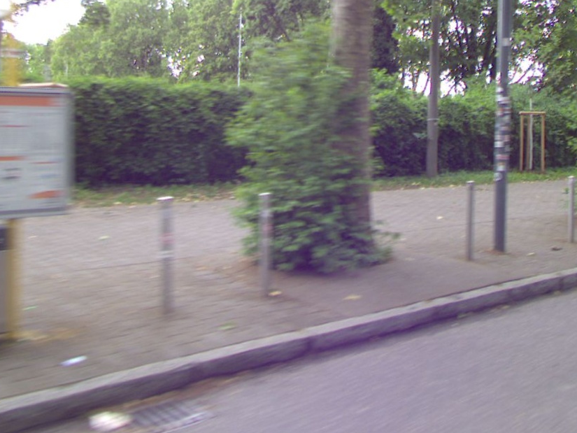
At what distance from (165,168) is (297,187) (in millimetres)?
8378

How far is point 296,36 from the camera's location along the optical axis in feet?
24.6

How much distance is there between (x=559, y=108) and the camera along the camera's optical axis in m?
25.6

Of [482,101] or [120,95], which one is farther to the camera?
[482,101]

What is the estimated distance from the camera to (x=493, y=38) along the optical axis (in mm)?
38332

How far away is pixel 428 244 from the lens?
9217 millimetres

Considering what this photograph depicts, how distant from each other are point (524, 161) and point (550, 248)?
47.1 feet

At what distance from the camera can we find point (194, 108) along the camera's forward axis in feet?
50.2

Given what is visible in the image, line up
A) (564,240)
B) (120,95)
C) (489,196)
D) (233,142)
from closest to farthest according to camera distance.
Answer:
1. (233,142)
2. (564,240)
3. (120,95)
4. (489,196)

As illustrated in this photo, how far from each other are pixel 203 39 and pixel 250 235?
6600 centimetres

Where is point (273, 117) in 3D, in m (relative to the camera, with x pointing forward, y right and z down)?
(7.50, -0.16, -1.03)

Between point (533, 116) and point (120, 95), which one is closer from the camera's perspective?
point (120, 95)

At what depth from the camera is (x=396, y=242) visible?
9093 millimetres

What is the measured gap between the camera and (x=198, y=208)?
39.2 ft

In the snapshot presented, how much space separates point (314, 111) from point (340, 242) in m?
1.37

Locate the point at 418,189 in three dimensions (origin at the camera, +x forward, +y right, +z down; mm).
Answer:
(16237, 3022, -598)

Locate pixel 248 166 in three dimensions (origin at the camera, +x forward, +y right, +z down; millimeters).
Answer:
(7636, -443, -525)

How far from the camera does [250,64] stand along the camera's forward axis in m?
7.15

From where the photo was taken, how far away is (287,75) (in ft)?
22.0

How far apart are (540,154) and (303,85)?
19358 mm

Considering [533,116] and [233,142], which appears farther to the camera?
[533,116]

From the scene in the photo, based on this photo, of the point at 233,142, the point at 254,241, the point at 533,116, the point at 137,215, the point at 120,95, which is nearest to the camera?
the point at 254,241

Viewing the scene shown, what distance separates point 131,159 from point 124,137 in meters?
0.59
